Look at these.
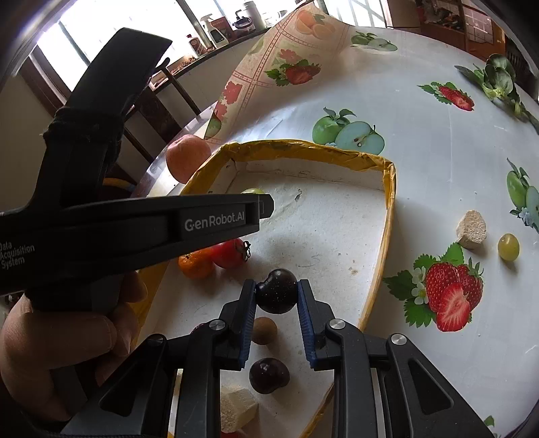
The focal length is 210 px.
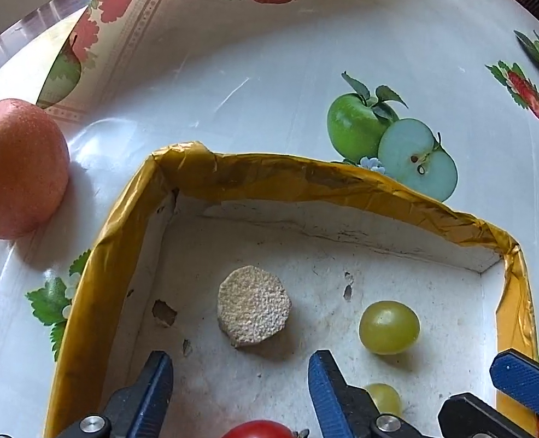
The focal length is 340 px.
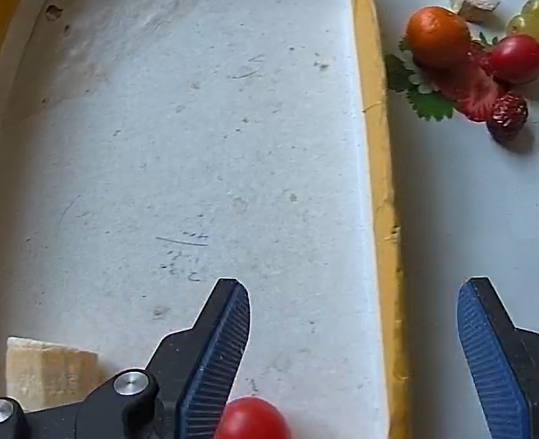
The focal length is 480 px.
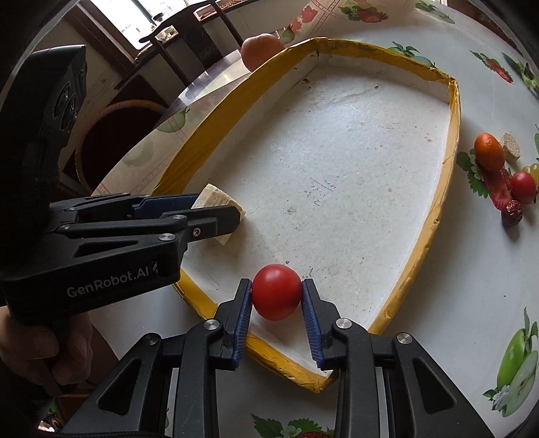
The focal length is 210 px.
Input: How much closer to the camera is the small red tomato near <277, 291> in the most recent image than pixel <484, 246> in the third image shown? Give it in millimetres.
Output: 108mm.
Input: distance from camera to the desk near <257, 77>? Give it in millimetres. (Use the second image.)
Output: Roughly 203mm.
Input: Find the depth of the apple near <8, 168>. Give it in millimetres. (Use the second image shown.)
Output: Roughly 118mm.
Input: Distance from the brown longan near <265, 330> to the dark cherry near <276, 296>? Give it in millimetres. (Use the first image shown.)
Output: Roughly 40mm.
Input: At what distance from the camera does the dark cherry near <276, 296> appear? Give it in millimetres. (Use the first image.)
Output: Roughly 113mm.
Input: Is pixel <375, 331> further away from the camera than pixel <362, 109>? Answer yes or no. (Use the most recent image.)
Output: No.
